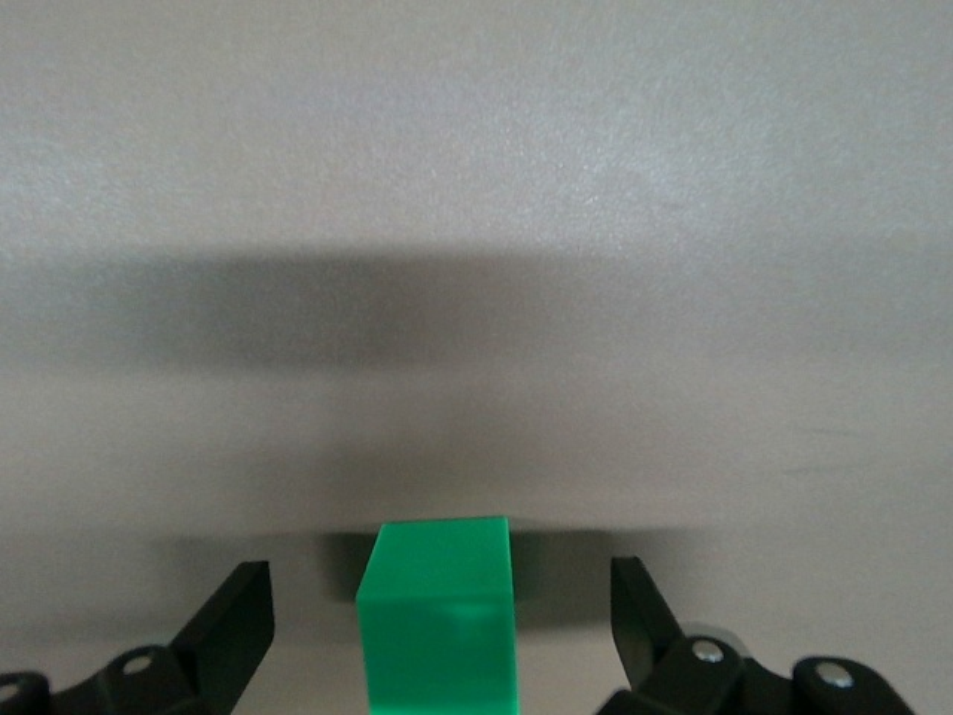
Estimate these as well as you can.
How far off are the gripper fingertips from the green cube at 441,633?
Around 1.4 in
